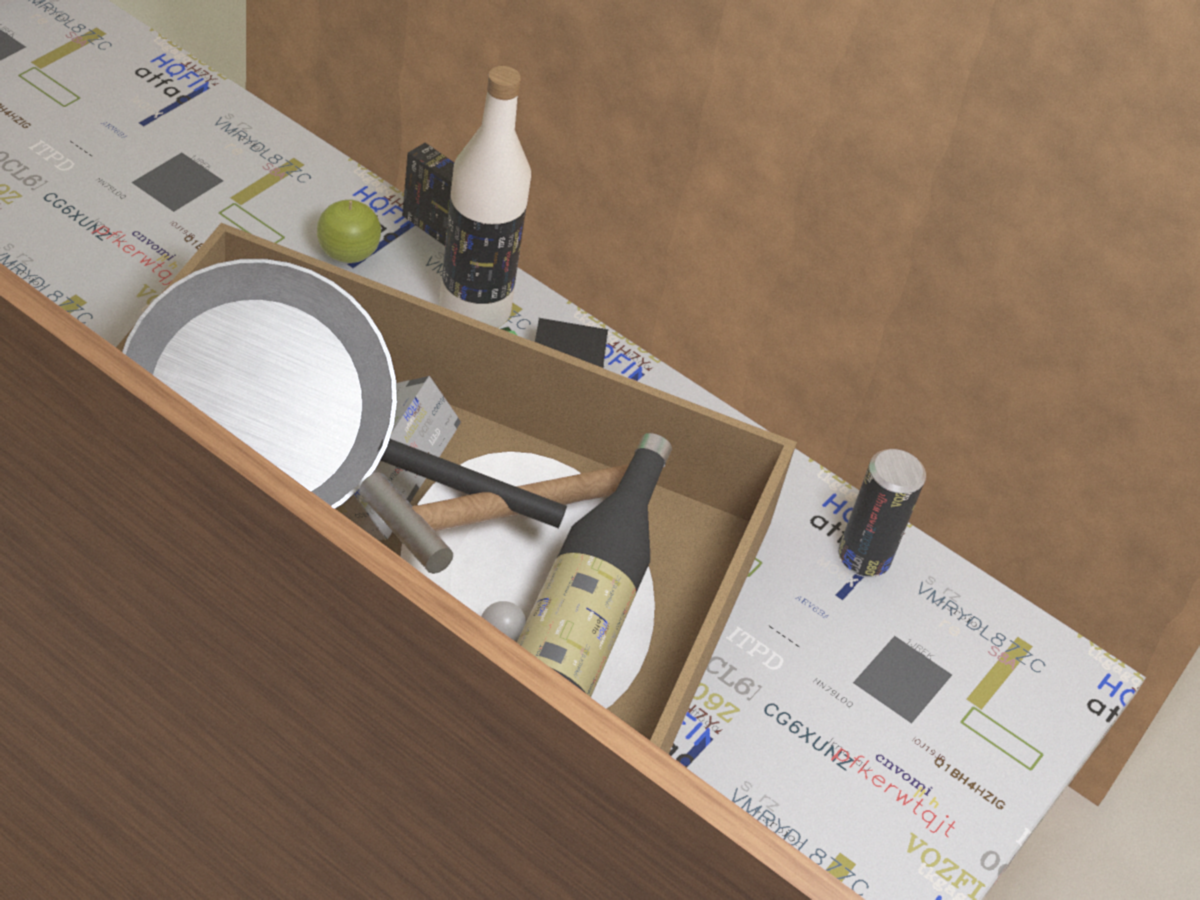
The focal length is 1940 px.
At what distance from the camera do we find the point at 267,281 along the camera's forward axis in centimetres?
171.9

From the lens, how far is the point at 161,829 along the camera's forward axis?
160.4 cm

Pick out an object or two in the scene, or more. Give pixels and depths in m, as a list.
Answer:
- pan (295, 378): 1.732 m
- can (881, 512): 1.792 m

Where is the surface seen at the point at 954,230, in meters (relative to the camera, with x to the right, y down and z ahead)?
(0.384, -0.238, 2.101)

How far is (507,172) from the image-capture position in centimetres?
186.9

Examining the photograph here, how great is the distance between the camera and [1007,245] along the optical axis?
6.780ft

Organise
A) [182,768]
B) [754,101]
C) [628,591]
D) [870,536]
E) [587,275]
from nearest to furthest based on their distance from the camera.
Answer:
[182,768]
[628,591]
[870,536]
[754,101]
[587,275]

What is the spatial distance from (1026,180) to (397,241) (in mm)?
666

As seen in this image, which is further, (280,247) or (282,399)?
(280,247)

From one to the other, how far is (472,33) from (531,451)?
72.7 centimetres

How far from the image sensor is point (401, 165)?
2.642 metres

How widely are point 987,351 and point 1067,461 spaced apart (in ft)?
0.507

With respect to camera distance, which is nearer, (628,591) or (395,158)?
(628,591)

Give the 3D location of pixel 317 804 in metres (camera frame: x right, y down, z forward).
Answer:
(-0.201, 0.253, 1.383)

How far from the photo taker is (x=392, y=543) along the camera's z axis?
5.932ft

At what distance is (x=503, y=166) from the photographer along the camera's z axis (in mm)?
1865

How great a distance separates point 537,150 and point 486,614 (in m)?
0.957

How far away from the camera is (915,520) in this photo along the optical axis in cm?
238.7
